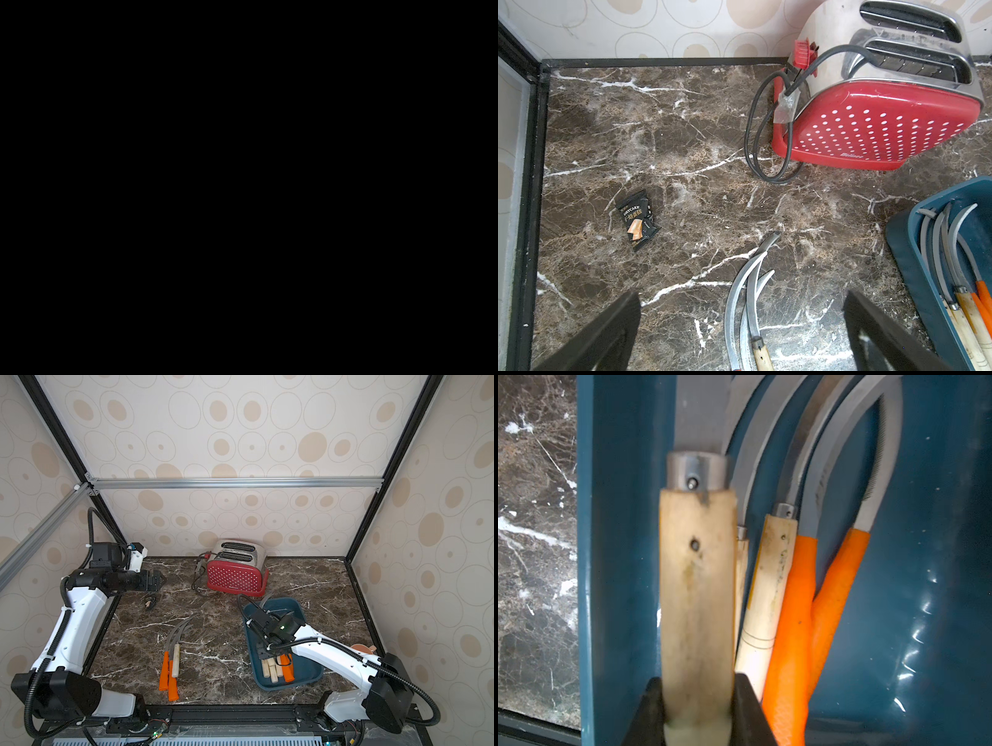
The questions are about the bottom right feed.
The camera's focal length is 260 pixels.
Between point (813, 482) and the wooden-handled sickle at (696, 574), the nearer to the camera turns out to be the wooden-handled sickle at (696, 574).
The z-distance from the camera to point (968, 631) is 0.201 m.
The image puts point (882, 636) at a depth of 0.225 m.
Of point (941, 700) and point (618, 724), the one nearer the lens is point (618, 724).
